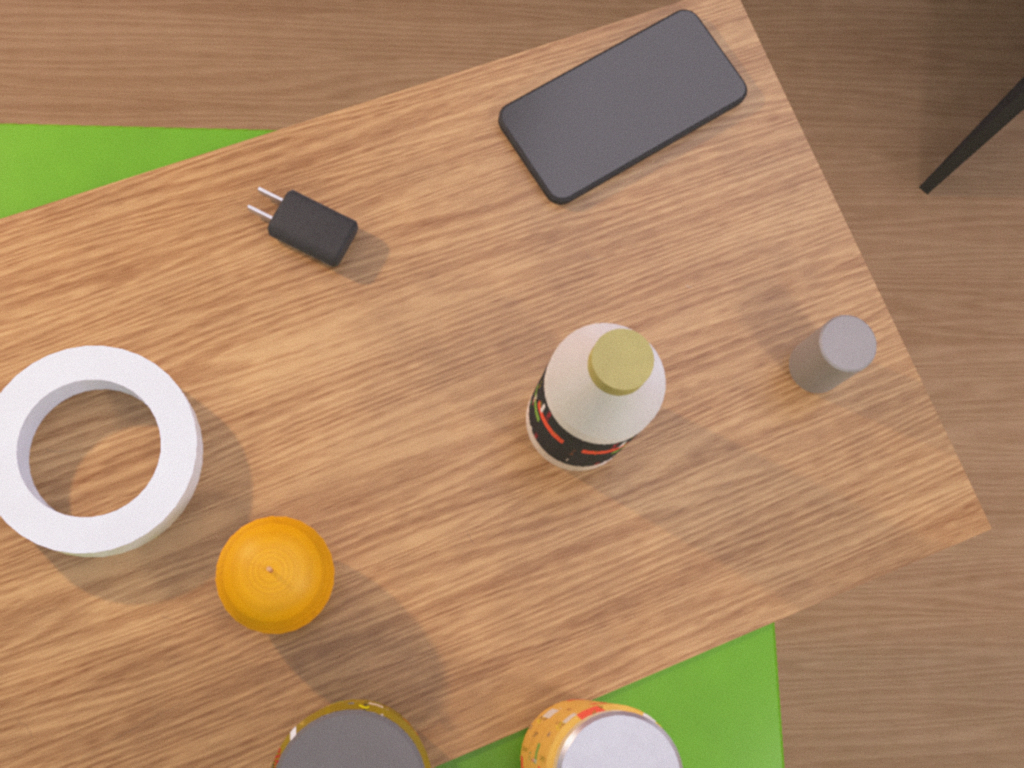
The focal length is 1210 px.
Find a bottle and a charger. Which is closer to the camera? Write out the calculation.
Bottle: pixel (595, 396), depth ~ 58.9 cm
Charger: pixel (309, 226), depth ~ 70.3 cm
Depths: 58.9 < 70.3
Answer: bottle
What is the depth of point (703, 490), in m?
0.708
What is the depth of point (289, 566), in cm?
61.9
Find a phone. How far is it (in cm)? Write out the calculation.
Position in the image: (621, 106)
Endpoints: (594, 56), (651, 155)
Apparent size = sqrt((651 - 594)**2 + (155 - 56)**2) = 114 px
True size ~ 7.4 cm
Distance = focal length * true size / apparent size = 1210 * 7.4 / 114 = 78.5 cm
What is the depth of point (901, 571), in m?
1.390
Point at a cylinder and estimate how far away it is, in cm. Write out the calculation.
Position in the image: (832, 354)
Endpoints: (815, 331), (849, 377)
Apparent size = sqrt((849 - 815)**2 + (377 - 331)**2) = 57 px
True size ~ 3.2 cm
Distance = focal length * true size / apparent size = 1210 * 3.2 / 57 = 67.9 cm
